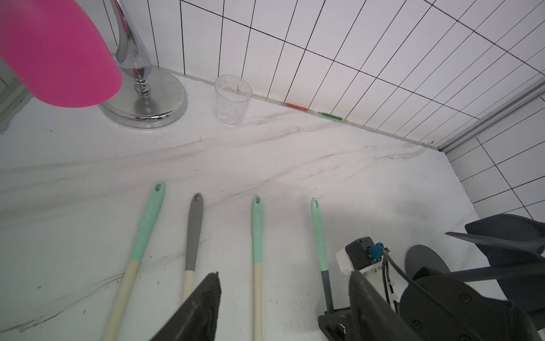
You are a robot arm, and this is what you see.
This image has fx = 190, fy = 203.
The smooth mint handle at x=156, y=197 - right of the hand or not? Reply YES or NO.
NO.

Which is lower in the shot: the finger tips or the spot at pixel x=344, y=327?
The spot at pixel x=344, y=327.

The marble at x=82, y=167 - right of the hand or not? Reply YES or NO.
NO.

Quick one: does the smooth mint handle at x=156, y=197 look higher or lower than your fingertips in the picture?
Higher.

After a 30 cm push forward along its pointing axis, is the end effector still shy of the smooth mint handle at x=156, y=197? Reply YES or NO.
NO.

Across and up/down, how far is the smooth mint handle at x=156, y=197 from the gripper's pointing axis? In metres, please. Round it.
Left 0.20 m, down 0.08 m.

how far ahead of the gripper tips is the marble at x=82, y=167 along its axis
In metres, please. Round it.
Approx. 0.19 m.

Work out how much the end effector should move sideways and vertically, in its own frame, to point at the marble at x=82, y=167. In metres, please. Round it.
Left 0.30 m, down 0.04 m.

